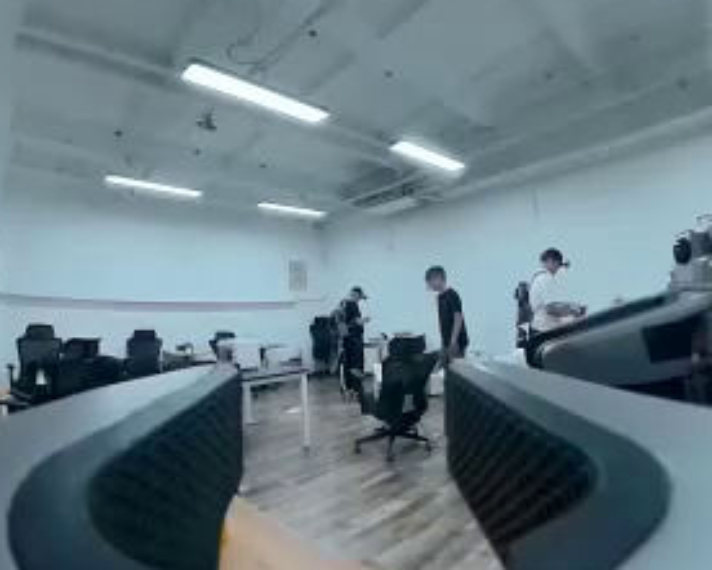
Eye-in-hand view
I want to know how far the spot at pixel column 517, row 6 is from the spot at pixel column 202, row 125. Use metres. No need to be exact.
3.1
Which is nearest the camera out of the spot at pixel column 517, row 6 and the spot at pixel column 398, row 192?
spot at pixel column 517, row 6
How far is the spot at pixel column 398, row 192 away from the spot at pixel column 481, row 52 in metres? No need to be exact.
2.8
